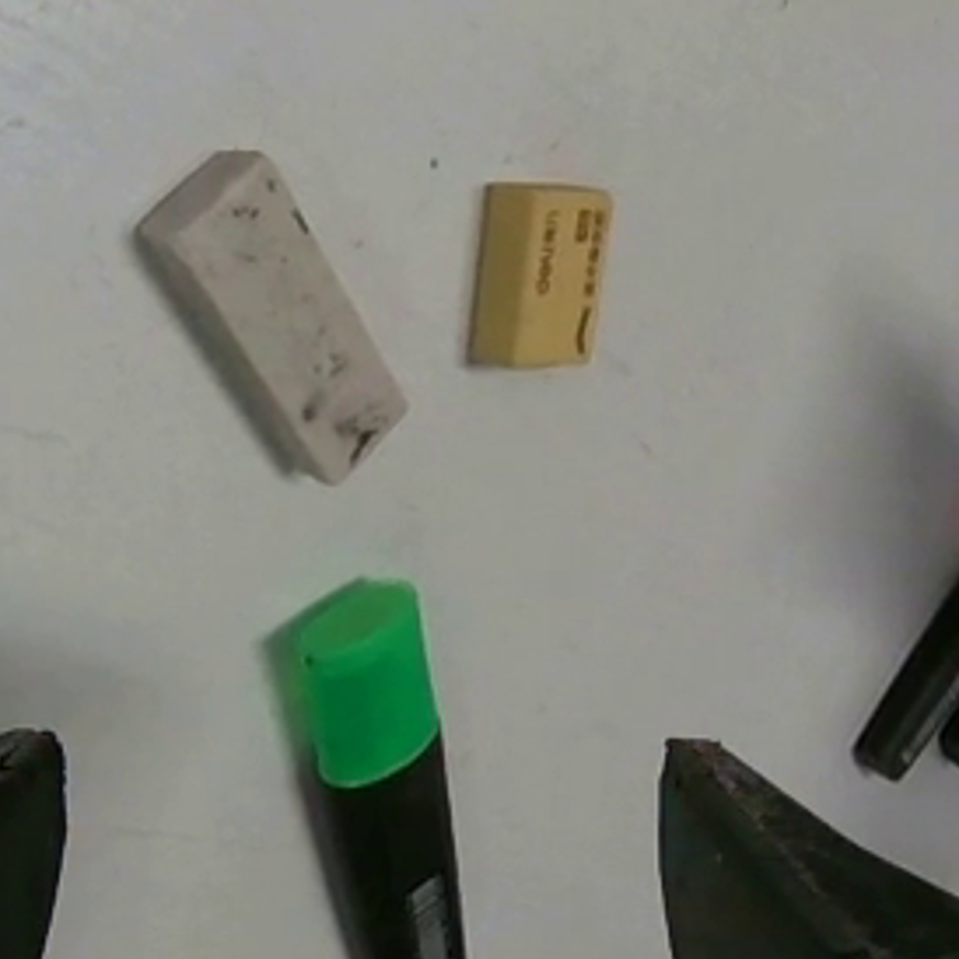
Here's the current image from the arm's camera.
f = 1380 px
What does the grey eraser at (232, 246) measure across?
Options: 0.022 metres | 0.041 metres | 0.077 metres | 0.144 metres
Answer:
0.022 metres
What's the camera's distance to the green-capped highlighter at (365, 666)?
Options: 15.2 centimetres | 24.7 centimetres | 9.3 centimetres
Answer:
24.7 centimetres
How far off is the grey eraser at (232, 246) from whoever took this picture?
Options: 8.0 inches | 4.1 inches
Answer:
8.0 inches
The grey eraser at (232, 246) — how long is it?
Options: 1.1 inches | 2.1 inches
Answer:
2.1 inches
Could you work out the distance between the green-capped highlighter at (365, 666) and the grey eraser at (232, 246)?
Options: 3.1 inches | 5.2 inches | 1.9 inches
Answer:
3.1 inches
